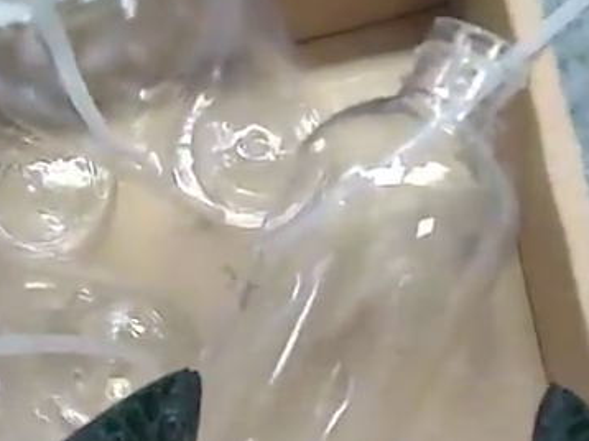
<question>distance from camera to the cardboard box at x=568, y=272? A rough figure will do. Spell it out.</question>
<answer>five inches</answer>
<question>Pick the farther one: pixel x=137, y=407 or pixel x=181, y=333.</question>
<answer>pixel x=181, y=333</answer>
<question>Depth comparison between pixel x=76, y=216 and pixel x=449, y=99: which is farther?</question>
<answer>pixel x=76, y=216</answer>
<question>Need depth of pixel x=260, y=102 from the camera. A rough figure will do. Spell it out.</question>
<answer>seven inches</answer>
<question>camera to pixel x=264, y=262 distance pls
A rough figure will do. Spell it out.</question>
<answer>seven inches</answer>
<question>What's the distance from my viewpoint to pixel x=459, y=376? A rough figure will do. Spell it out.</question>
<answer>six inches</answer>
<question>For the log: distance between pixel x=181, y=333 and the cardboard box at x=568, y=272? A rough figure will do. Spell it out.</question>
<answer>four inches</answer>
